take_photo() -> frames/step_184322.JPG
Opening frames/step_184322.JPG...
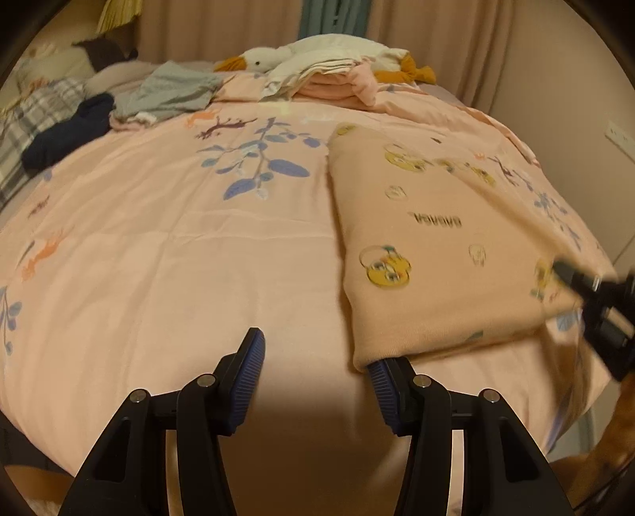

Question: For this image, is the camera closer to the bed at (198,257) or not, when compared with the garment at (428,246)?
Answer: No.

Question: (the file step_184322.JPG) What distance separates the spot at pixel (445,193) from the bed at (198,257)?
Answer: Roughly 17.7 cm.

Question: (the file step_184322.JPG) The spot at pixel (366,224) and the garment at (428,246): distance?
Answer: Roughly 3.7 cm.

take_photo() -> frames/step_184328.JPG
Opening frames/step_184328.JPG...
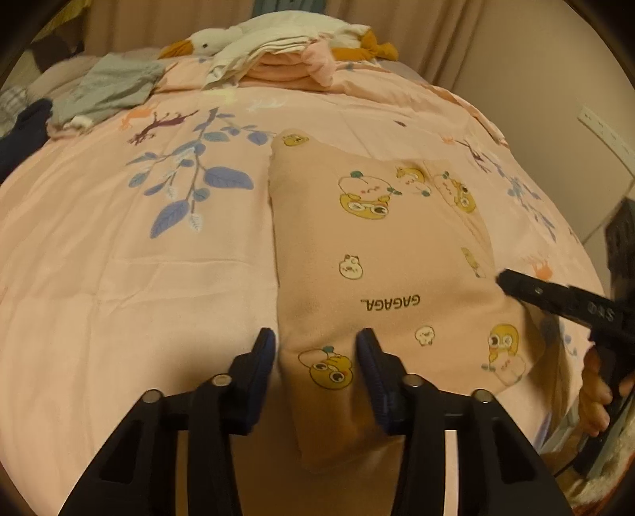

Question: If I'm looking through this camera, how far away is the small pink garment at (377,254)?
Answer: Roughly 13.2 cm.

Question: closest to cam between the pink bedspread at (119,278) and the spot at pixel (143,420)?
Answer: The spot at pixel (143,420).

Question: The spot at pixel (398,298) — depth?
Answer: Roughly 12.4 cm.

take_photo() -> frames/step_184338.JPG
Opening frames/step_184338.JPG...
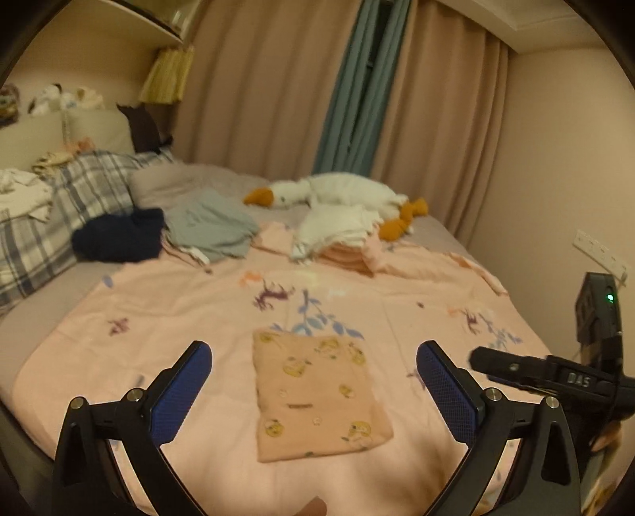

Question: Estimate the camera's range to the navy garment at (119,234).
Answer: Roughly 50.1 cm.

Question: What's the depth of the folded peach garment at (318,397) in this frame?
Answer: Roughly 32.1 cm.

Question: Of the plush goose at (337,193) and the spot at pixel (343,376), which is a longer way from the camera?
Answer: The plush goose at (337,193).

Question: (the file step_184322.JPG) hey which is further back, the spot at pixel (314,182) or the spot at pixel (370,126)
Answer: The spot at pixel (370,126).

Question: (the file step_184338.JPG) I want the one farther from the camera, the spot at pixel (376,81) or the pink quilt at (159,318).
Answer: The spot at pixel (376,81).

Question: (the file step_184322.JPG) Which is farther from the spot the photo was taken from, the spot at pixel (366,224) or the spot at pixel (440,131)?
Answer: The spot at pixel (440,131).

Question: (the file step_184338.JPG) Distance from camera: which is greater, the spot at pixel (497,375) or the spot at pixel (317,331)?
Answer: The spot at pixel (317,331).

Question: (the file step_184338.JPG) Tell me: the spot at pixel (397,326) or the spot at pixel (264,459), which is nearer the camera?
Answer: The spot at pixel (264,459).

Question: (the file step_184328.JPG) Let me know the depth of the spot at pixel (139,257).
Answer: Roughly 12.9 cm.

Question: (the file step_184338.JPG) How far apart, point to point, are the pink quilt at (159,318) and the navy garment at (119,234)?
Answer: Roughly 31.6 cm.

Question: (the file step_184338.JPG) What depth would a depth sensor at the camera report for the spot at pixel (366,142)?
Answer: Roughly 132.3 cm.

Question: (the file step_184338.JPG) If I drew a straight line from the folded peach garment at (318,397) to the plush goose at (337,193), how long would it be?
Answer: Roughly 89.4 cm.

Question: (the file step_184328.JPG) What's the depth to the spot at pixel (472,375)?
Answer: Roughly 11.1 cm.

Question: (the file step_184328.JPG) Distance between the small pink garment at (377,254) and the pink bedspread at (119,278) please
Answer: Roughly 15.9 cm.

